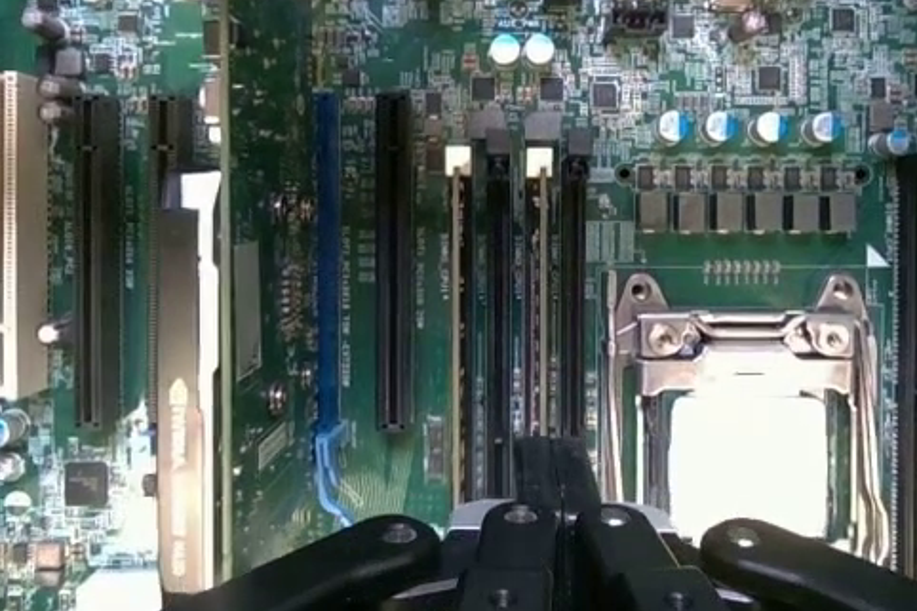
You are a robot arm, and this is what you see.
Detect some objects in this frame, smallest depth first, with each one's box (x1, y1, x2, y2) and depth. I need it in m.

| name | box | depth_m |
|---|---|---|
| cylindrical capacitor | [523, 32, 556, 70] | 0.200 |
| black memory slot | [72, 97, 124, 428] | 0.200 |
| cylindrical capacitor | [748, 110, 788, 147] | 0.201 |
| cylindrical capacitor | [801, 112, 841, 148] | 0.201 |
| cylindrical capacitor | [654, 108, 691, 148] | 0.201 |
| cylindrical capacitor | [700, 110, 736, 147] | 0.201 |
| black memory slot | [375, 91, 415, 432] | 0.205 |

